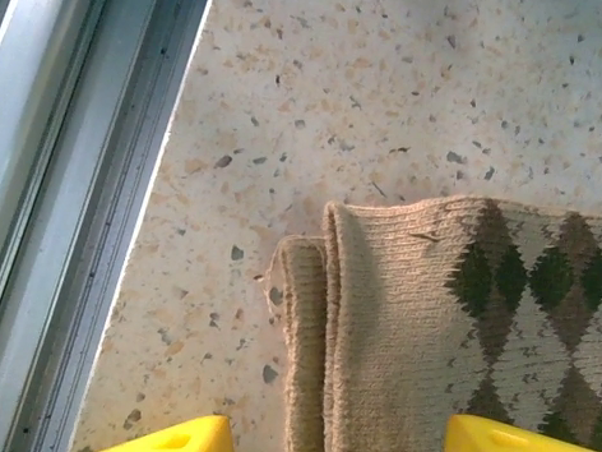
depth reading for the rail near (37, 174) (mm): 101
depth reading for the argyle sock near (533, 314) (mm): 113
nearer item, point (271, 395) vs point (348, 24): point (271, 395)
the rail near (37, 174)–the argyle sock near (533, 314) distance (mm): 111
camera range to point (360, 243) (mm): 105
depth margin point (491, 28) over point (160, 425) (mm): 38
depth reading for point (315, 229) (mm): 114
camera-to-point (566, 217) distance (mm): 120
